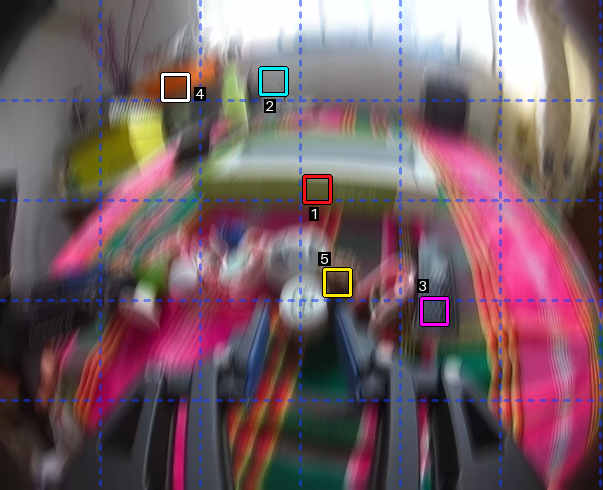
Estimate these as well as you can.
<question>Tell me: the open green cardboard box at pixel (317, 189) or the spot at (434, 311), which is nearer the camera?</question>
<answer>the spot at (434, 311)</answer>
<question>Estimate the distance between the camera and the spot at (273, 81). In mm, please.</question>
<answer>589 mm</answer>
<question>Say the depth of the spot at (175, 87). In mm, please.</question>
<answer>464 mm</answer>
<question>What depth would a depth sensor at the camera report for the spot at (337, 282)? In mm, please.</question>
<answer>125 mm</answer>
